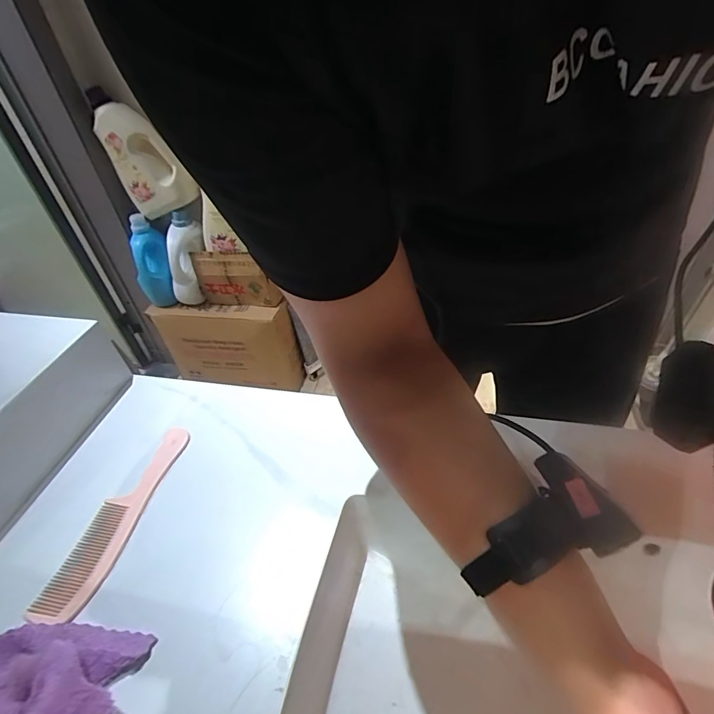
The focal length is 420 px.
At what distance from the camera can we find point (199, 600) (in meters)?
0.394

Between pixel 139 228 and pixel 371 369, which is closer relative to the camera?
pixel 371 369

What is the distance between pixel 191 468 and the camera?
1.645ft

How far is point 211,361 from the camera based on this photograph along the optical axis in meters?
1.519

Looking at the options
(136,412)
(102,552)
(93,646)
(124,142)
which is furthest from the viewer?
(124,142)

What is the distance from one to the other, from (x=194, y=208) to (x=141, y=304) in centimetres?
61.5

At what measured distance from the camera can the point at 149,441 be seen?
0.522 m

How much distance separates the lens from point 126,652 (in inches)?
13.85

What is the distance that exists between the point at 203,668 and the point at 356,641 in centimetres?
14.2

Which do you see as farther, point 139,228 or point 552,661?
point 139,228

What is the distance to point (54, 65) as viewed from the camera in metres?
1.199

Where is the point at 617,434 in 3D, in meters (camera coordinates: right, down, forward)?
(0.291, 0.086, 0.467)

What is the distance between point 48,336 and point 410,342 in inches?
23.12

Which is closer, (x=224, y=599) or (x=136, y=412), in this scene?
(x=224, y=599)

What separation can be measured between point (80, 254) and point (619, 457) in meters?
1.878

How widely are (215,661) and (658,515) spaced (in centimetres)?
41.8

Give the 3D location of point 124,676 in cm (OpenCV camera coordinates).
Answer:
(-18.4, 25.4, 34.5)

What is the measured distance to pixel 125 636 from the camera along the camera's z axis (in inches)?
14.37

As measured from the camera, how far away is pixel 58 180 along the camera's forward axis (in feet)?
4.931

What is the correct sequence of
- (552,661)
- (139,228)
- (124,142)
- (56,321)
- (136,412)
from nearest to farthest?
(552,661), (136,412), (56,321), (124,142), (139,228)

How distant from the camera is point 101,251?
1.662m

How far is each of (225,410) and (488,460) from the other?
1.220 ft

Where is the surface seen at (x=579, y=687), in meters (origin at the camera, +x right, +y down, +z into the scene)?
(0.127, 0.188, 0.241)
